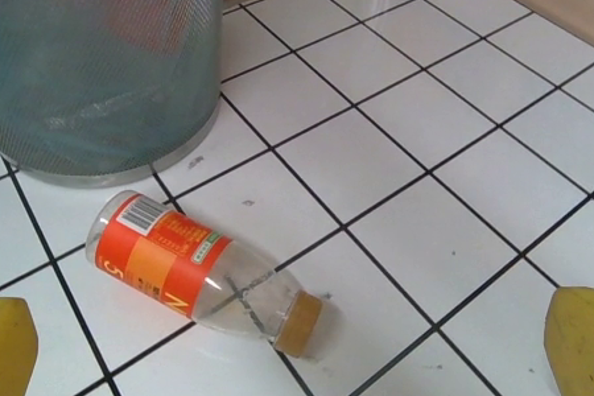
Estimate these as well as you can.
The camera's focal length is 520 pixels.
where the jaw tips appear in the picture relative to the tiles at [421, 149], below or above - below
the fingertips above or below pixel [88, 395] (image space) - above
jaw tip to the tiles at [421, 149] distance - 407 mm
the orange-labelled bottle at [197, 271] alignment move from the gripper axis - left by 52 mm, down by 153 mm
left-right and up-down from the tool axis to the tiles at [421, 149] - right by 131 mm, down by 158 mm
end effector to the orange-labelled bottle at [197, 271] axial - 184 mm
